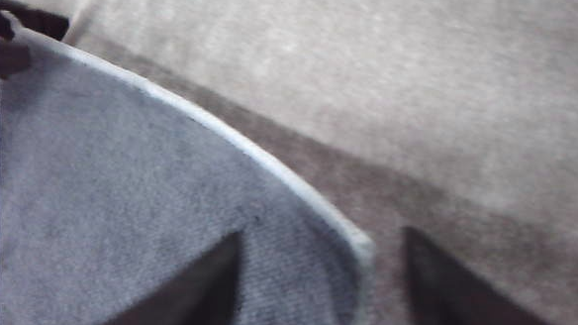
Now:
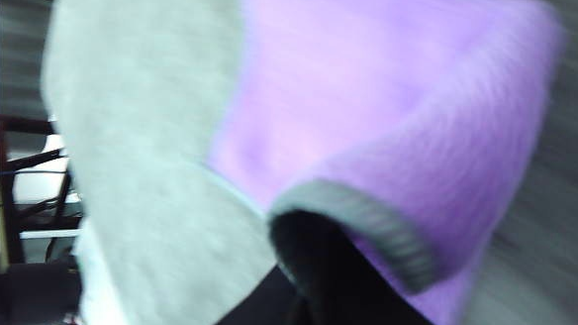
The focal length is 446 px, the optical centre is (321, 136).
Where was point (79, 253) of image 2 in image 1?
out of view
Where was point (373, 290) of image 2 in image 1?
on the gripper
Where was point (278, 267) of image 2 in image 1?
on the gripper
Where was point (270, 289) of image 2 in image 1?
on the gripper
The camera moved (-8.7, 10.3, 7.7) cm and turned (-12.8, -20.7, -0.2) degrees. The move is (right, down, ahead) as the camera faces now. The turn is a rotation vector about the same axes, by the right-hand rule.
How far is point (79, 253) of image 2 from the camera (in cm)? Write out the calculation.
Match in image 1: out of view, so can't triangulate
Depth by eye ≈ 43.8 cm
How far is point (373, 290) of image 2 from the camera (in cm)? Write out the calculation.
Match in image 1: it moves with the camera, so can't triangulate
Depth by eye ≈ 8.6 cm
